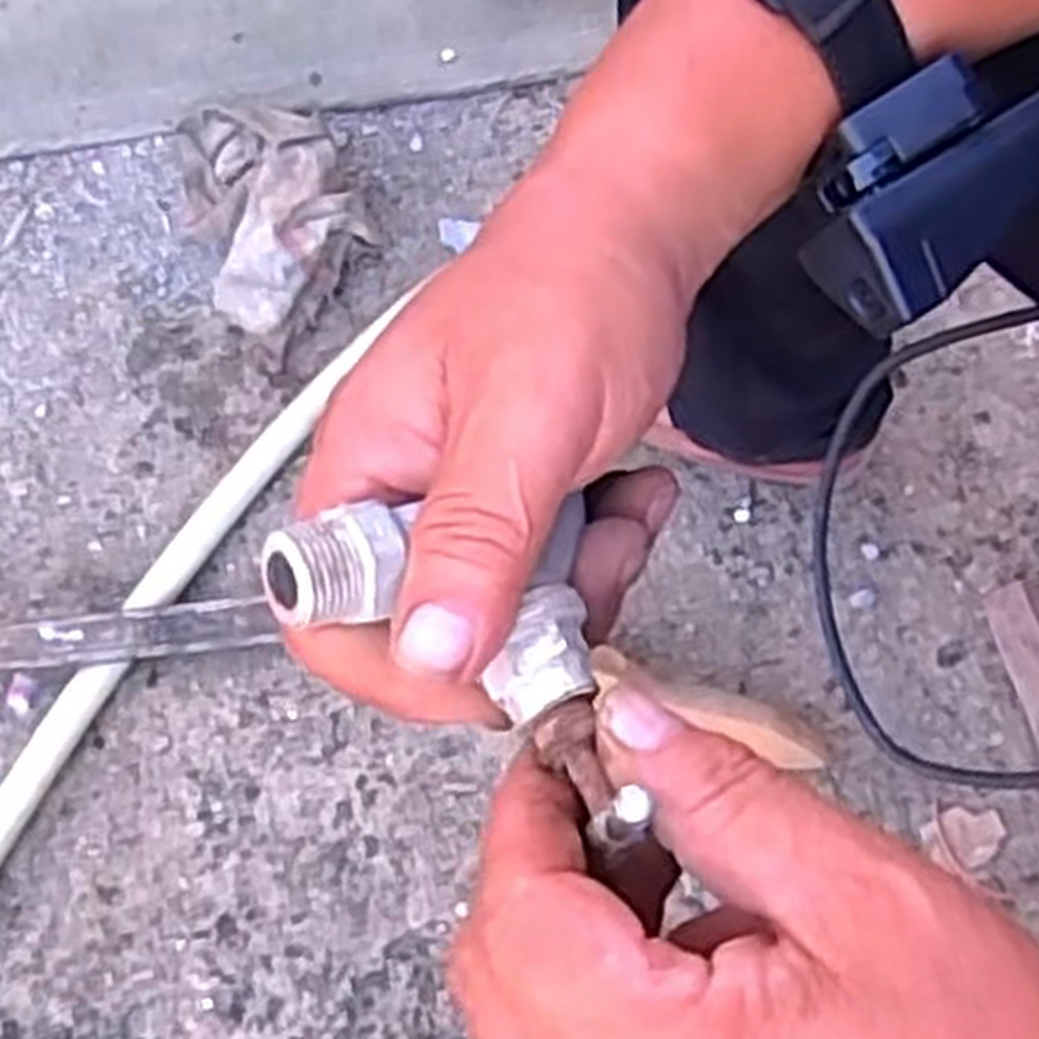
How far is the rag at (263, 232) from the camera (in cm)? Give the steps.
Edges: (273, 106), (273, 355)
True span ≈ 15.6 cm
Span in pixels = 355 − 106 = 249 px
Focal length ≈ 1340 px
Distance = focal length × true span ÷ span in pixels = 1340 × 15.6 ÷ 249 = 84.0 cm
